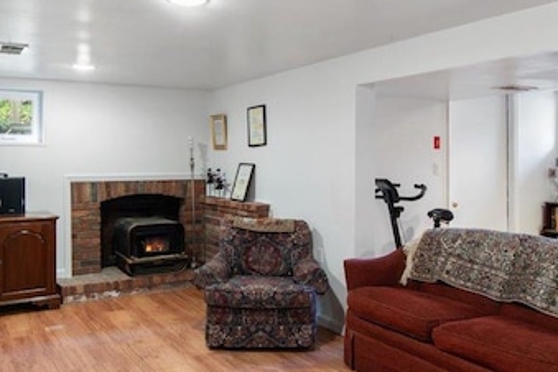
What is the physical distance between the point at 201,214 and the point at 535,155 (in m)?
4.01

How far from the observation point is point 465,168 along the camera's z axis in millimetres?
5757

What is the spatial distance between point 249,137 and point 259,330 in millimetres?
2314

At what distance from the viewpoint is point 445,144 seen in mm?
5515

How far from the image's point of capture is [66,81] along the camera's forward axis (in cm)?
573

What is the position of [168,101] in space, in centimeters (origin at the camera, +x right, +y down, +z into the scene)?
(-132, -102, 640)

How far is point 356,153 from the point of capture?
4.20m

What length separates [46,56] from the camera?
14.2ft

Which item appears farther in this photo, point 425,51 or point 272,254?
point 272,254

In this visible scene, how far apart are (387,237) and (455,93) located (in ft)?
4.84

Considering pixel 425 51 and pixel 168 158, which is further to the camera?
pixel 168 158

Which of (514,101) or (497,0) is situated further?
(514,101)

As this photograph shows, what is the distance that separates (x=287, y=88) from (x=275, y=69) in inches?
8.0

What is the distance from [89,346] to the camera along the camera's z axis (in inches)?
163

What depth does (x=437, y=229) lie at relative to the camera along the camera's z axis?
12.9 ft

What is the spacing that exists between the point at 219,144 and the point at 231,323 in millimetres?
2775

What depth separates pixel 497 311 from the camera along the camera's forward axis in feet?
11.1

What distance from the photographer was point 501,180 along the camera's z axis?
20.0 ft

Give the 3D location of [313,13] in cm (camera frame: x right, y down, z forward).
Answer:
(20, -98, 303)

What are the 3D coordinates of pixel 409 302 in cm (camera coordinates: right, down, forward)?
(84, 74, 346)

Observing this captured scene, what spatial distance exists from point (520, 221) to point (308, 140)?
2.98 meters

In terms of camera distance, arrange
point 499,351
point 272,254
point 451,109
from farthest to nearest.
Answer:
1. point 451,109
2. point 272,254
3. point 499,351

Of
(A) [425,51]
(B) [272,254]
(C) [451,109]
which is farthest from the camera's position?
(C) [451,109]
